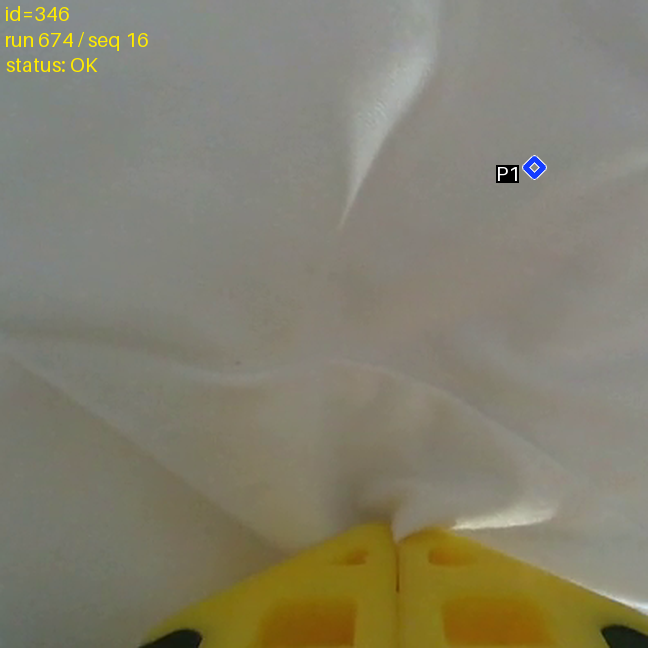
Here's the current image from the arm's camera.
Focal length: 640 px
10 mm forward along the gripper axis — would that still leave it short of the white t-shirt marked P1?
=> Yes.
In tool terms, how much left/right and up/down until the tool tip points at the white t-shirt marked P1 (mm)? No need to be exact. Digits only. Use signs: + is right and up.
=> [+20, +51]
